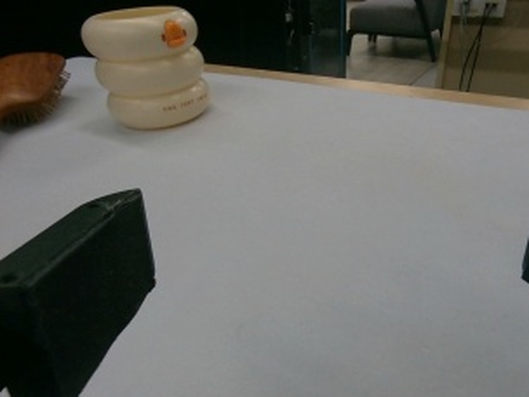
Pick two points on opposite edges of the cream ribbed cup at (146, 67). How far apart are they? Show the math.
Real span ≈ 10.0 cm
Edges: (97, 77), (202, 56)
Apparent span = √((202 - 97)² + (77 - 56)²) = 107 px
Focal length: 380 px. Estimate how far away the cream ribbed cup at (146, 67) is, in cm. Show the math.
Distance from the camera = focal length × real span / apparent span = 380 × 10.0 / 107 = 35.5 cm
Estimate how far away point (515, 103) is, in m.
0.43
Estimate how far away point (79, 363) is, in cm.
6.4
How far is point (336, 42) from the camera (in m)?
2.01
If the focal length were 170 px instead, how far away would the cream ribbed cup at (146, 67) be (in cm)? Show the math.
Distance from the camera = focal length × real span / apparent span = 170 × 10.0 / 107 = 15.9 cm
